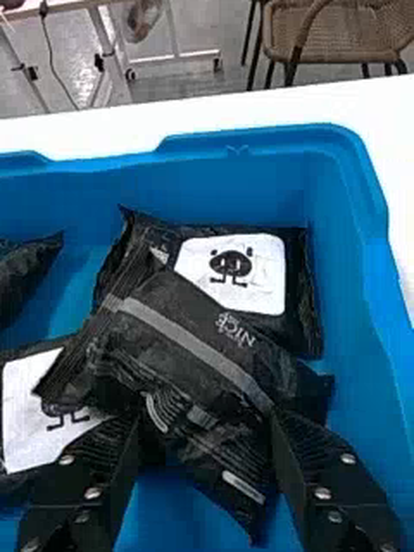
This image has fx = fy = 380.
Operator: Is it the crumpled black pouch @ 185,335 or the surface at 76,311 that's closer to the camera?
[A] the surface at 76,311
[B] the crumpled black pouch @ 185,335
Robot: B
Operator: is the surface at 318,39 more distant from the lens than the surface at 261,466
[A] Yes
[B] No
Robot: A
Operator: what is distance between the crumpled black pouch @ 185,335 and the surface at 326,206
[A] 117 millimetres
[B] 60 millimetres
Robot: A
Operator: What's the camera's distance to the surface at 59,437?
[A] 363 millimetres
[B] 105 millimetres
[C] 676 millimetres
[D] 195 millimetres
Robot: D
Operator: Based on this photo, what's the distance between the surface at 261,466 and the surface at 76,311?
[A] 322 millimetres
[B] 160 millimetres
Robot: B
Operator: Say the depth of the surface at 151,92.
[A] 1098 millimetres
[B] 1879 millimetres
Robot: B
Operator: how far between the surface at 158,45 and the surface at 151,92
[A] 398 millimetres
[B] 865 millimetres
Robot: A
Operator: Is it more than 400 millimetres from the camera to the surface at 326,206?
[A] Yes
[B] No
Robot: B
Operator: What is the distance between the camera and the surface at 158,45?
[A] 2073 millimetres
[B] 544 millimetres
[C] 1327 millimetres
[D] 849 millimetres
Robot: A
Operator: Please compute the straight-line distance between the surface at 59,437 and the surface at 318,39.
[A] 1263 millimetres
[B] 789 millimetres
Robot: A
